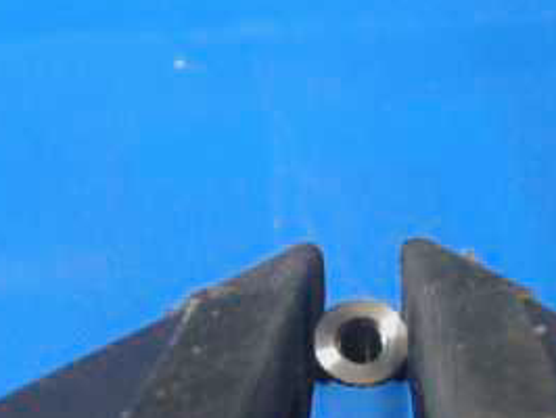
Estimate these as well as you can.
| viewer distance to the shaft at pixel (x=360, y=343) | 15.6 cm. |
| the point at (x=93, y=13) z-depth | 33.8 cm. |
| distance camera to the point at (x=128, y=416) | 9.2 cm. |
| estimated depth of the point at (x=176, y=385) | 10.0 cm. |
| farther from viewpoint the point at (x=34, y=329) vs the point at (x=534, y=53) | The point at (x=534, y=53). |
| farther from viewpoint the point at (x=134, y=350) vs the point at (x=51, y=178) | The point at (x=51, y=178). |
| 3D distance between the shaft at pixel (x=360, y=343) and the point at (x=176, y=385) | 5.8 cm. |
